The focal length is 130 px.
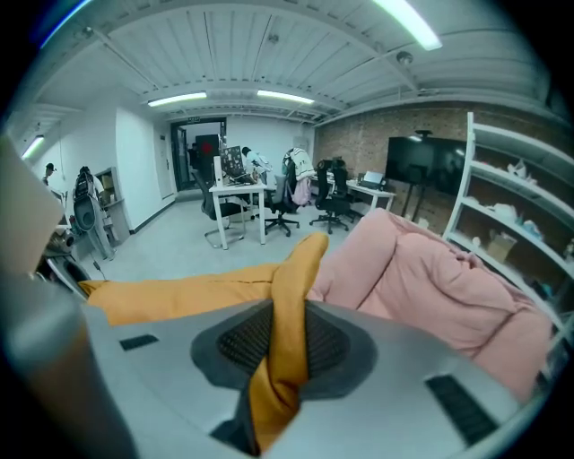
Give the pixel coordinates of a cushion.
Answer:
[179, 290]

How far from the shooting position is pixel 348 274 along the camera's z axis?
0.345 meters

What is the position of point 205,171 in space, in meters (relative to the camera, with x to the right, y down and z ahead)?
(-2.904, -2.158, 4.085)

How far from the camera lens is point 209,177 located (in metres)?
4.193

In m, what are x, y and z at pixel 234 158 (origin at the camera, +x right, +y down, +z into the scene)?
(-0.550, -0.762, 1.221)

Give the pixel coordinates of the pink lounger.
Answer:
(430, 268)

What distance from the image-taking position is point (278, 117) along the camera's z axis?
3628 mm

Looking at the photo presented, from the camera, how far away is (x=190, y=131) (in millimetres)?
3349

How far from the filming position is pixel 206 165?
13.151 ft

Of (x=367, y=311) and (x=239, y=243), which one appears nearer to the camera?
(x=367, y=311)

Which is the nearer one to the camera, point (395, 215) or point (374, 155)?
point (395, 215)

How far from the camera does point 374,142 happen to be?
231.7cm

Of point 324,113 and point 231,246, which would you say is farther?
point 324,113

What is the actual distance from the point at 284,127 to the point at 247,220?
3833 mm

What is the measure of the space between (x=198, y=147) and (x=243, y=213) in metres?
4.159

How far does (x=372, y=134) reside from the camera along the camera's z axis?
228.7cm

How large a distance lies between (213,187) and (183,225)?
1.483 meters

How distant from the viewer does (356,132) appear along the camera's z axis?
2.668 meters

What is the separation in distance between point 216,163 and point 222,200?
2.983 feet
